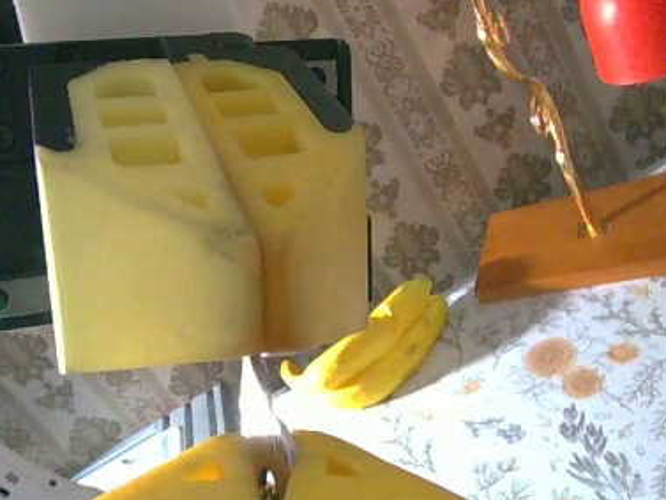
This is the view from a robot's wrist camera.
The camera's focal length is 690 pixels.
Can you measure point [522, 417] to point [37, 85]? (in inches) 19.9 in.
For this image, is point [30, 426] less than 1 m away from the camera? Yep.
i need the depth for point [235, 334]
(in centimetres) 8.5 cm.
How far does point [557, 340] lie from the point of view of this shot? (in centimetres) 59.6 cm.
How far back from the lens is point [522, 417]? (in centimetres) 55.2 cm.
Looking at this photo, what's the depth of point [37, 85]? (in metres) 0.112 m.
